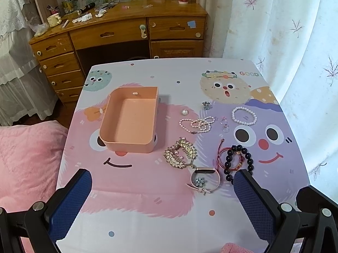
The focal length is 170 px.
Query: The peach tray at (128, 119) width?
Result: Somewhere near 13.7 cm.
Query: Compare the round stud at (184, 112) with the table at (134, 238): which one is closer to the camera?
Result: The table, it seems.
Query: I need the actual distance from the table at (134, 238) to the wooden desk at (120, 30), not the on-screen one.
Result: Best guess: 98.7 cm.
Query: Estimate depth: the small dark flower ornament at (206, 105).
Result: Estimated at 45.6 cm.
